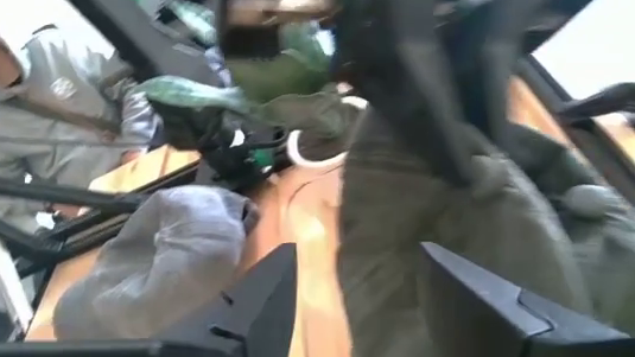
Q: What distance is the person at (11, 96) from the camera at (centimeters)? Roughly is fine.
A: 124
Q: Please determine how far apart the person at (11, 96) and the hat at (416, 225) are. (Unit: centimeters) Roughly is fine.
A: 151
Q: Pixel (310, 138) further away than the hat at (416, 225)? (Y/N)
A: Y
